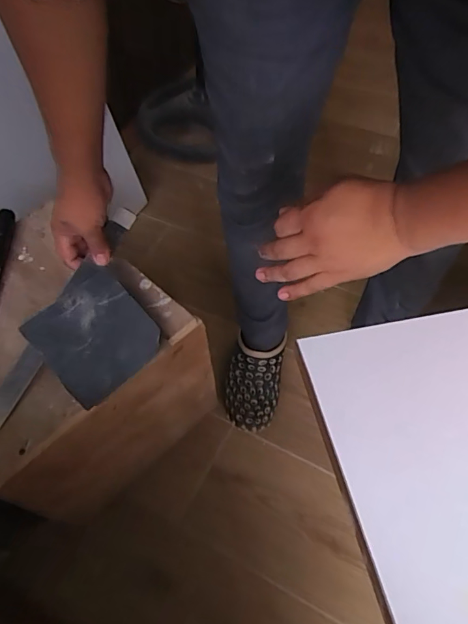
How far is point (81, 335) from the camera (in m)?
0.549
